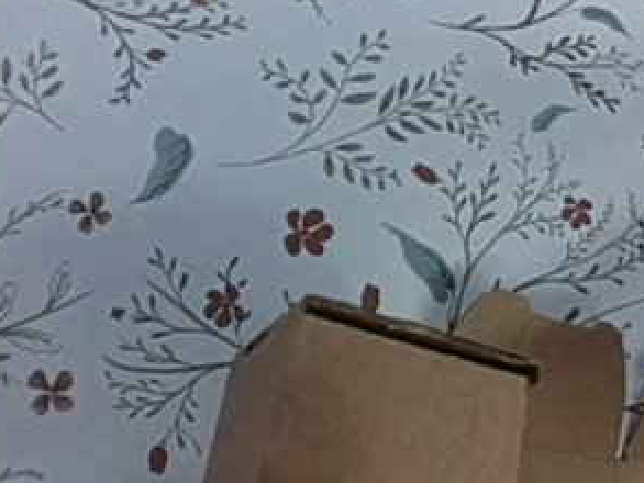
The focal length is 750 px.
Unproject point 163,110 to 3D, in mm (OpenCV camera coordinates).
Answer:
(-51, -41, 236)

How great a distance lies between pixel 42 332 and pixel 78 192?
0.144 feet

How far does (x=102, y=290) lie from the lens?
0.710 feet

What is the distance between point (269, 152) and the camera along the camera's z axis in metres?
0.242

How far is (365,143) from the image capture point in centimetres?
25.3

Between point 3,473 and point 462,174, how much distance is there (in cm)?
17.9

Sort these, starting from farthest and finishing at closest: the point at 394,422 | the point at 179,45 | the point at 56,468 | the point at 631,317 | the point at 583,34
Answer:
the point at 583,34 > the point at 631,317 > the point at 179,45 > the point at 56,468 > the point at 394,422

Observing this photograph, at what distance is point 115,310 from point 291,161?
75 mm

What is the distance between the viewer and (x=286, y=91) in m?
0.250

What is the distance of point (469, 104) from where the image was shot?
0.269m

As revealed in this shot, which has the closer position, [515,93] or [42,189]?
[42,189]

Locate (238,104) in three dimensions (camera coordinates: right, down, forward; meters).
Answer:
(-0.028, -0.045, 0.244)

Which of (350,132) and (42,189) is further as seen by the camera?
(350,132)

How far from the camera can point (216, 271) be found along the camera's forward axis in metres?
0.227

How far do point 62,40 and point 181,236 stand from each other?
0.077 m

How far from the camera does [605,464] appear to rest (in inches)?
9.56

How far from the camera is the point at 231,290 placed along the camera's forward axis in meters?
0.227

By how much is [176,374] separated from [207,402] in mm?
12

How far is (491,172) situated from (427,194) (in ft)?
0.091

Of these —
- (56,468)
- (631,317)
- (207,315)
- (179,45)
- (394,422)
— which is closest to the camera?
(394,422)

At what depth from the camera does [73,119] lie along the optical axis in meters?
0.227

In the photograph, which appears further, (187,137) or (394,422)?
(187,137)

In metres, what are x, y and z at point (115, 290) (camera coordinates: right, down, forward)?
(-0.061, 0.015, 0.218)
